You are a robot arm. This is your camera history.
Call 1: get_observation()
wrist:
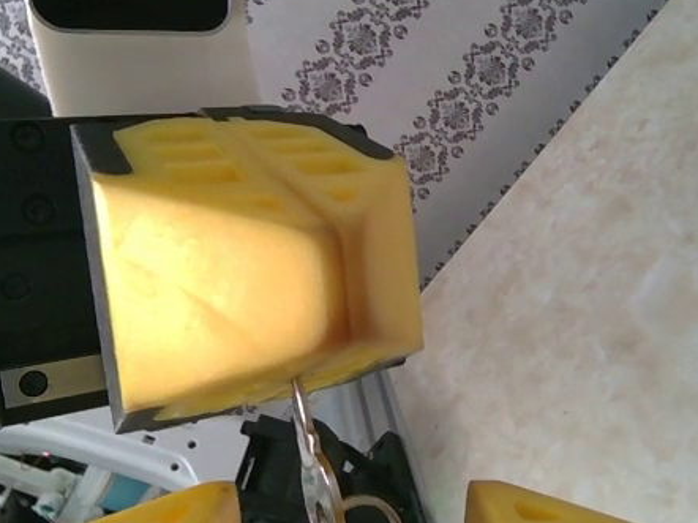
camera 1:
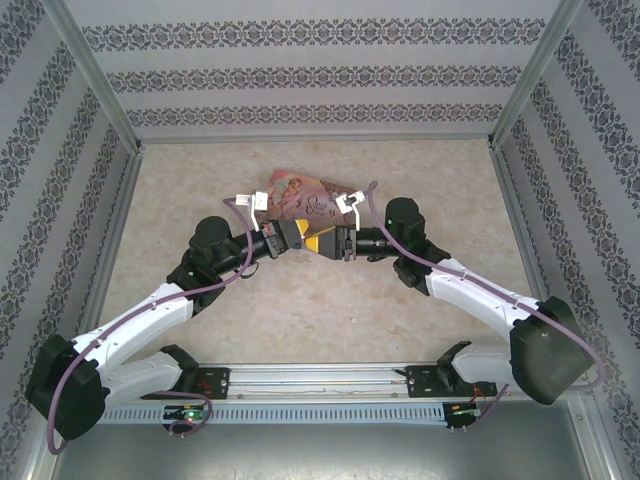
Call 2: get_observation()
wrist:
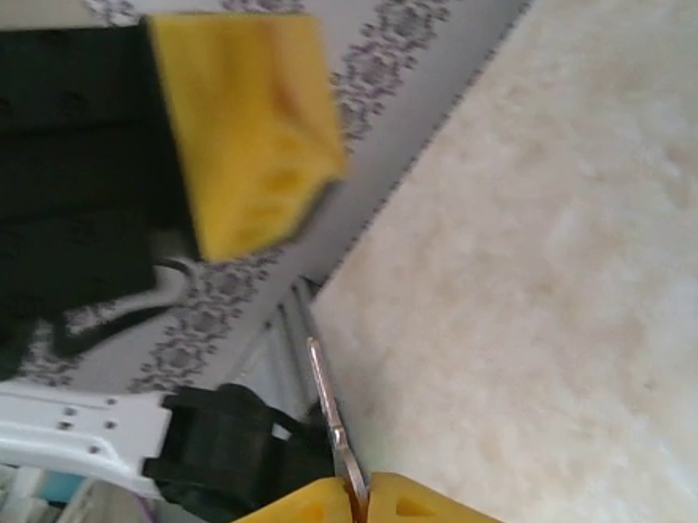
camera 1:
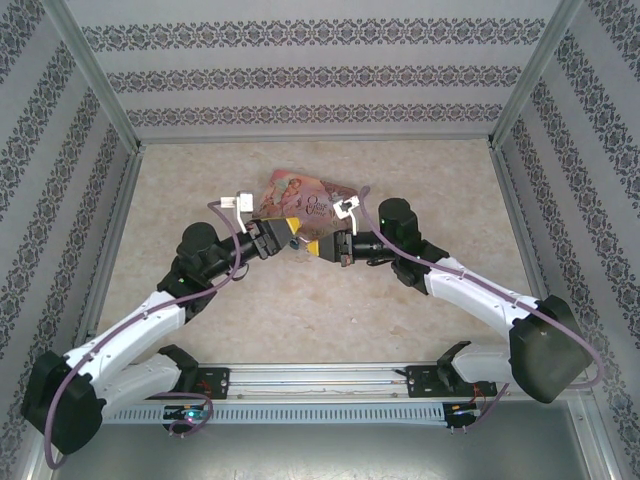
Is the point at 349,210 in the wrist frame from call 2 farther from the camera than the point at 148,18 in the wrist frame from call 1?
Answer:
yes
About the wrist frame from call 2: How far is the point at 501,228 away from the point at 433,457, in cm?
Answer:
roughly 18.0 centimeters
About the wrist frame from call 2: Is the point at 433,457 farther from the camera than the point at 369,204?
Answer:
no
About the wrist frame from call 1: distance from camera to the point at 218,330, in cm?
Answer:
roughly 7.9 centimeters
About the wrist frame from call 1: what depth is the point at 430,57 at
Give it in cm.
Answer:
roughly 66.0 centimeters
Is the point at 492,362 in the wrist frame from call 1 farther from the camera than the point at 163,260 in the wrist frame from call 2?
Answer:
yes
